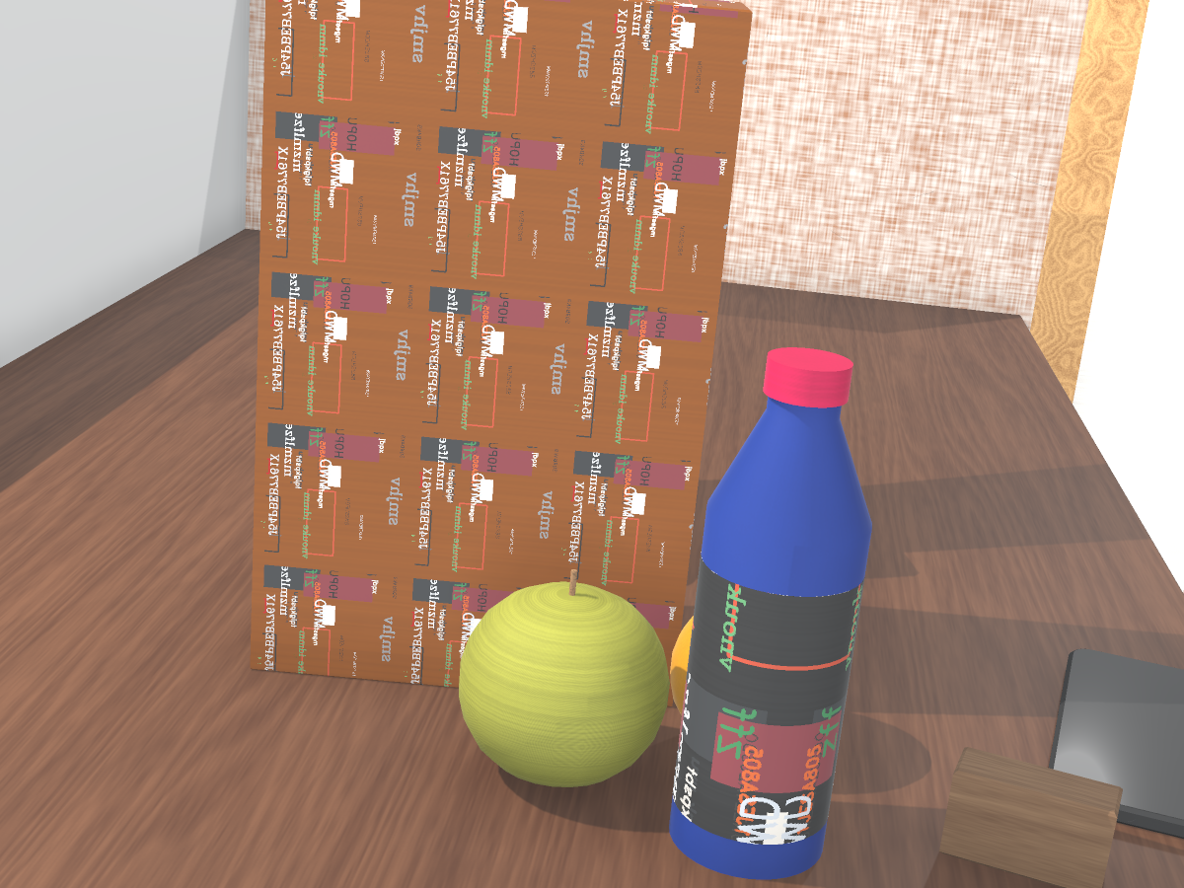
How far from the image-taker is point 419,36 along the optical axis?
0.631m

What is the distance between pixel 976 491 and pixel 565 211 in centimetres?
48.1

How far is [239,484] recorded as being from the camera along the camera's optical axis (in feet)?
3.066

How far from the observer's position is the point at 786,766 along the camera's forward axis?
1.916 feet

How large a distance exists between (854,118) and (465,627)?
3.049ft

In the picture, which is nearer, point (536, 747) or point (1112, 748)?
point (536, 747)

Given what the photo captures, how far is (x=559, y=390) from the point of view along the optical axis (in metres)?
0.675

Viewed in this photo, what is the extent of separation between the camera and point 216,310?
51.10 inches

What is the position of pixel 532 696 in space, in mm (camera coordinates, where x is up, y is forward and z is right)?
(-95, 609, -22)

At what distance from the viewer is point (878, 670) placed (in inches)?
30.54

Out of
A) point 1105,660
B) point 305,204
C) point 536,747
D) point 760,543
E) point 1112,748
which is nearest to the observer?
point 760,543

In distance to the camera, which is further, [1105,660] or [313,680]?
[1105,660]

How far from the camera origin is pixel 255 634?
0.714 meters

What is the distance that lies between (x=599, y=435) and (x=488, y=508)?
0.189 ft

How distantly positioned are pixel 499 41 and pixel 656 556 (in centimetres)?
22.5

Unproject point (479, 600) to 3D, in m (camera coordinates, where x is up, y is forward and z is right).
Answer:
(-0.068, 0.706, -0.049)

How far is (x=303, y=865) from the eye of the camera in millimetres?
581

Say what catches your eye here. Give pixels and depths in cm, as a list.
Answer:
- box [482,315]: 66.6 cm
- bottle [774,631]: 56.7 cm
